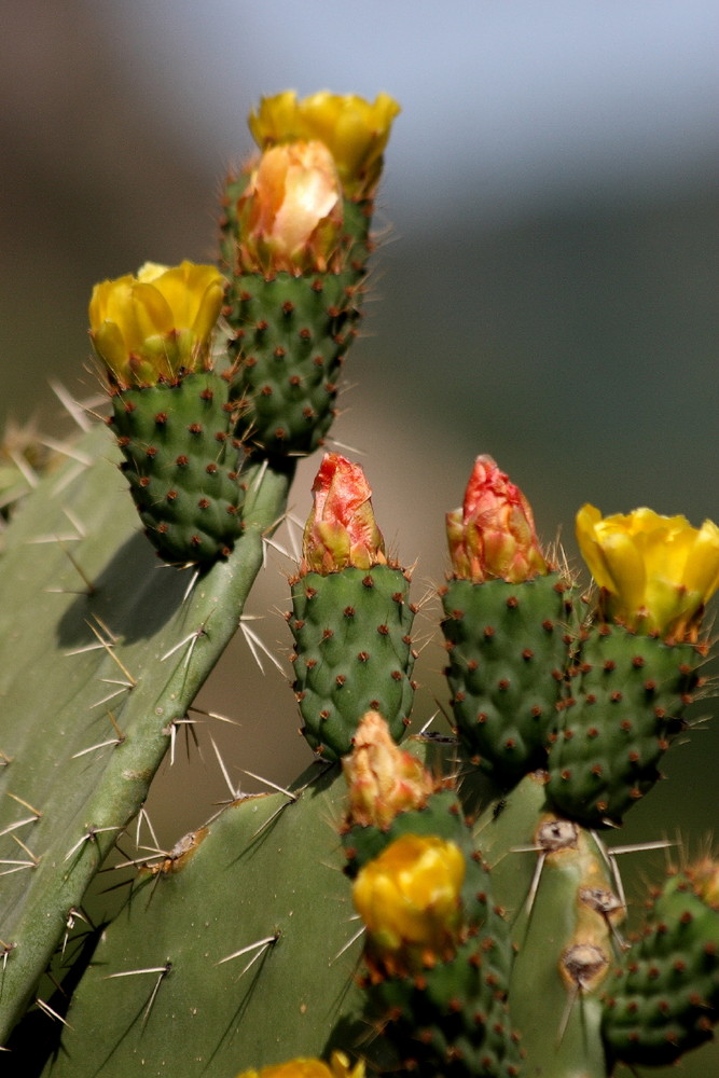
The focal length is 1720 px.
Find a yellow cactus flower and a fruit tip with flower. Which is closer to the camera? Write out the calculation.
Yellow cactus flower: at (333, 129), depth ≈ 55.8 cm
Fruit tip with flower: at (494, 530), depth ≈ 47.5 cm
Depths: 47.5 < 55.8
Closer: fruit tip with flower
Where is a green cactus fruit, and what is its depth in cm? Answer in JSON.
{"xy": [292, 334], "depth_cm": 53.6}
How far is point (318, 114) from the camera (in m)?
0.557
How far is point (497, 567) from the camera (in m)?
0.475
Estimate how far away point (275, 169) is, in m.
0.540
